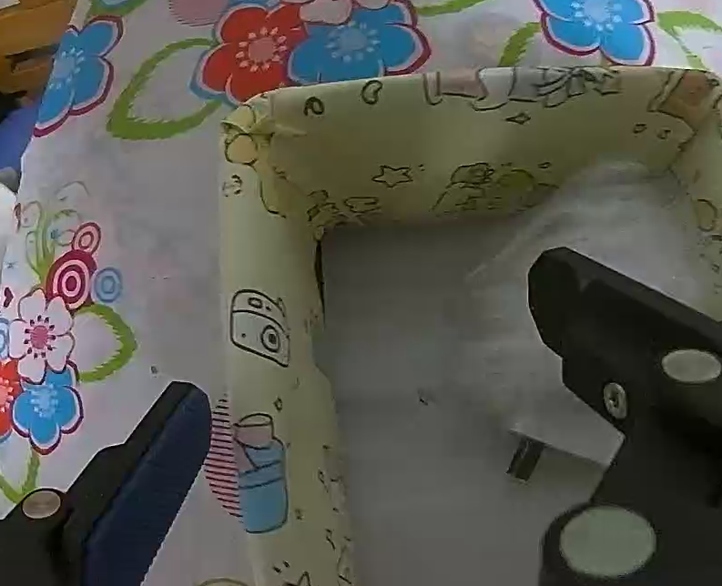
Q1. How far off is pixel (x=488, y=472) from whoever took this picture? Use a full sentence.
A1. The scene depth at pixel (x=488, y=472) is 8.1 inches.

Q2. How far off is pixel (x=503, y=166) from whoever took this picture? Use a full sentence.
A2. The scene depth at pixel (x=503, y=166) is 7.1 inches.

Q3. How far off is pixel (x=289, y=261) from whoever took this picture? Use a full sentence.
A3. The scene depth at pixel (x=289, y=261) is 6.2 inches.

